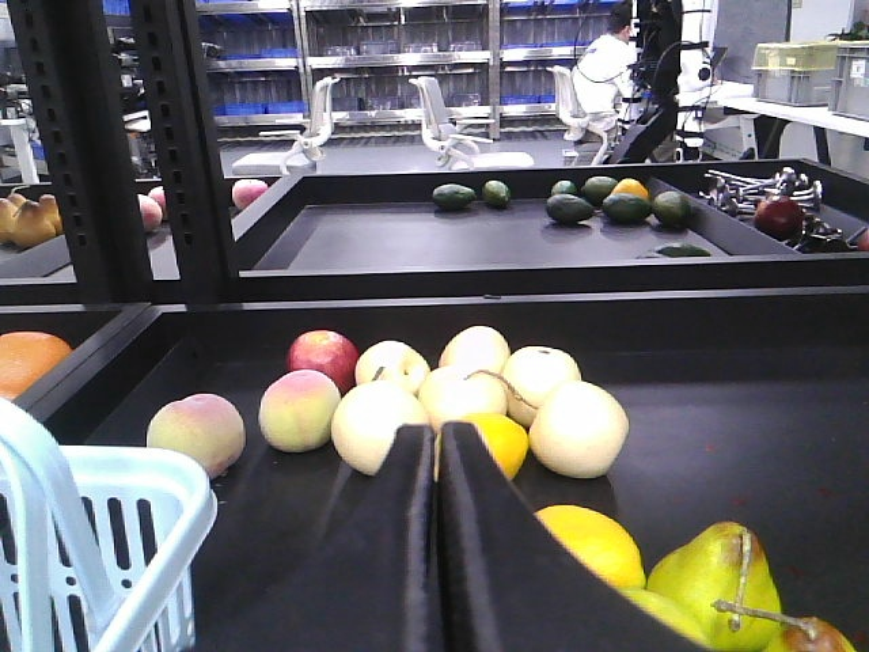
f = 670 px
Give the vertical distance between the gripper's pointing direction and the basket at column 95, row 580 in the hand-mounted camera view. Measure in centimeters.
11.8 cm down.
What's the lateral misalignment of the basket at column 95, row 580 relative to the jaws? Measure in centimeters.
12.6 cm to the left.
